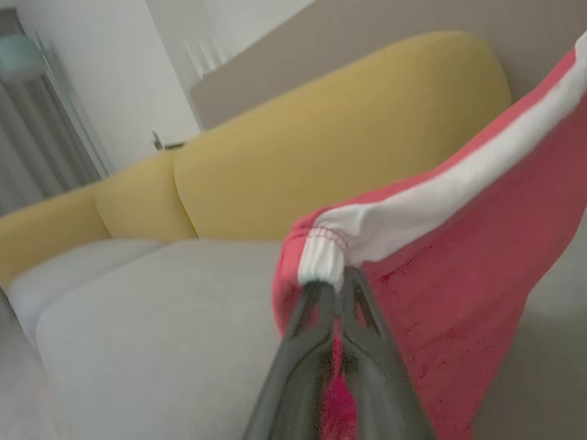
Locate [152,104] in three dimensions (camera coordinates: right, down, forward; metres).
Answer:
(-0.698, -0.574, 2.031)

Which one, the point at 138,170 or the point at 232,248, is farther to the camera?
the point at 138,170

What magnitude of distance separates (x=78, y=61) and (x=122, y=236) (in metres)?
1.172

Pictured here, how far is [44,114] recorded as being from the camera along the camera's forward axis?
3.117m

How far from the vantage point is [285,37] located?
1.223 meters

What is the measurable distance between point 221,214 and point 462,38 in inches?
34.59

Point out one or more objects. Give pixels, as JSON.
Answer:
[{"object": "garment", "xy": [459, 263]}]

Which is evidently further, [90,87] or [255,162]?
[90,87]

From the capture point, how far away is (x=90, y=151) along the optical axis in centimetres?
320.0

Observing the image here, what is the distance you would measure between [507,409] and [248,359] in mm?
322

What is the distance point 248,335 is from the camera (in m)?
0.529

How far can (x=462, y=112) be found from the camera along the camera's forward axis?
64.1 centimetres

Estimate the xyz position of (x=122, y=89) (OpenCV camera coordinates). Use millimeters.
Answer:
(-920, -705, 2220)

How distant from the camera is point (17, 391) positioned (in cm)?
156.5

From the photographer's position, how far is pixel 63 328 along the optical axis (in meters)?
0.915

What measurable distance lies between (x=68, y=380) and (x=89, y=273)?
0.883 m

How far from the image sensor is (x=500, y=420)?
0.754 feet
